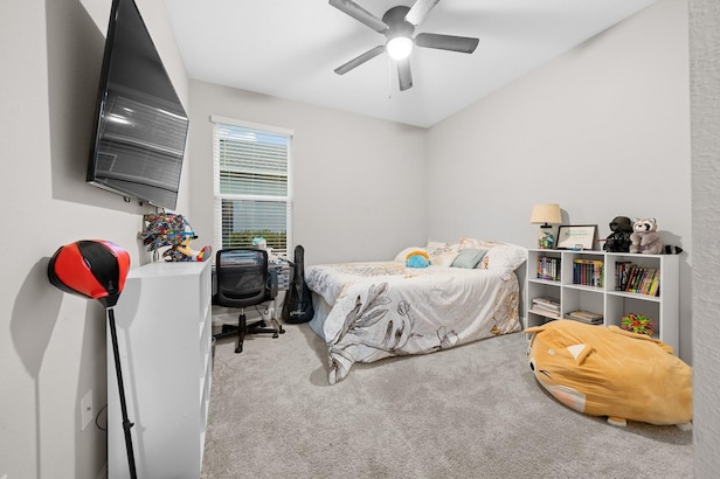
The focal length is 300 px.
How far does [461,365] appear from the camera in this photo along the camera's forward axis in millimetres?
2366

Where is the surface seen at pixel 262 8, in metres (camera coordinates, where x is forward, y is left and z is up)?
(2.39, 0.77, 1.82)

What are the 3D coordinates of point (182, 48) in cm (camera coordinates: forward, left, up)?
(289, 168, 182)

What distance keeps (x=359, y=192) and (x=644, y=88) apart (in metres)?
3.07

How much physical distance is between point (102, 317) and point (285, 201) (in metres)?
2.76

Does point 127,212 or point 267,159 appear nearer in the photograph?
point 127,212

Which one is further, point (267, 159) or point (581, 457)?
point (267, 159)

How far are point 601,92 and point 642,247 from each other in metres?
1.43

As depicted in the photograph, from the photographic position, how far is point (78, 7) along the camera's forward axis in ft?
3.75

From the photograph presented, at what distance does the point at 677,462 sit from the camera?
135cm

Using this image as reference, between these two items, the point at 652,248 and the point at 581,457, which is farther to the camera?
the point at 652,248

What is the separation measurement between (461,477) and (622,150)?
280cm

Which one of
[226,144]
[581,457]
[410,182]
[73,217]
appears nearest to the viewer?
[73,217]

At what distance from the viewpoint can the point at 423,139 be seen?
15.9 ft

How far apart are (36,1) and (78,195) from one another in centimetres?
60

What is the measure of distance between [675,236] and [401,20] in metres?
2.61

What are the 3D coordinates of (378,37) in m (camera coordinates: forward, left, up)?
(2.71, -0.17, 1.82)

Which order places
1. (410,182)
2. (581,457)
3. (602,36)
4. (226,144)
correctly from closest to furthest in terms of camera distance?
(581,457) → (602,36) → (226,144) → (410,182)

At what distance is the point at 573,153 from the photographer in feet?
9.40

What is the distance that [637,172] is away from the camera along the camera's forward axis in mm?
2408

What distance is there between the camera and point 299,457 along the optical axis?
1.43 m

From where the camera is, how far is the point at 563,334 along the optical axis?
76.6 inches

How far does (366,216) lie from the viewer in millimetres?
4416
